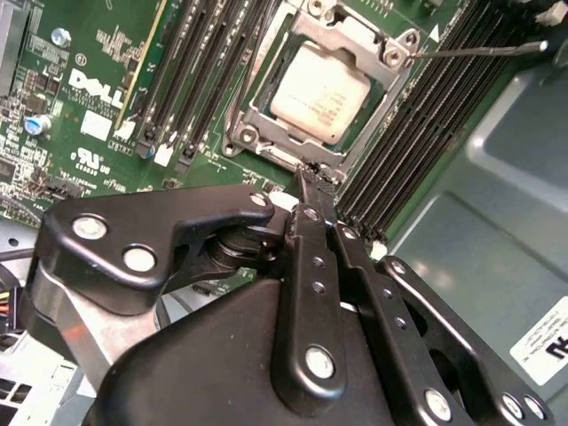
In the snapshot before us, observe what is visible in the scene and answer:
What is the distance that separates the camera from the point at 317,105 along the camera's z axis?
180 millimetres

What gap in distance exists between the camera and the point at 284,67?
0.174 metres

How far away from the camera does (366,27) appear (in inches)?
6.52

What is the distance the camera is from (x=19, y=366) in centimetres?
19.6

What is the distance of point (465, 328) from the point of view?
0.338 ft

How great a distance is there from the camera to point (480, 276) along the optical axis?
16.1cm

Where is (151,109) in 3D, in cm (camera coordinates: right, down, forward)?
(-6.7, -5.2, 17.7)

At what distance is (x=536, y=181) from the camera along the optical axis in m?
0.158

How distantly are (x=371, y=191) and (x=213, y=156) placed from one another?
0.310ft

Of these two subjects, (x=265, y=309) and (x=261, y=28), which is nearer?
(x=265, y=309)

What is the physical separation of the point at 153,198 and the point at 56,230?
0.026m

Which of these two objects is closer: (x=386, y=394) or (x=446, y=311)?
(x=386, y=394)

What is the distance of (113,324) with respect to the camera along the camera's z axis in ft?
0.216

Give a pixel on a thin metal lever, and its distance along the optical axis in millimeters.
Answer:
[479, 50], 135 millimeters

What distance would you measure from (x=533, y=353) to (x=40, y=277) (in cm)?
15.7

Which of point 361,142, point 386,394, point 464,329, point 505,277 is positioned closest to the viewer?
point 386,394

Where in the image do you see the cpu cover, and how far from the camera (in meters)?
(382, 80), 0.175 meters

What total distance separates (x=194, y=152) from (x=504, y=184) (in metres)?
0.156

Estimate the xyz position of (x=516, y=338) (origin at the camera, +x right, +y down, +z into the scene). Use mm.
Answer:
(91, 50, 135)
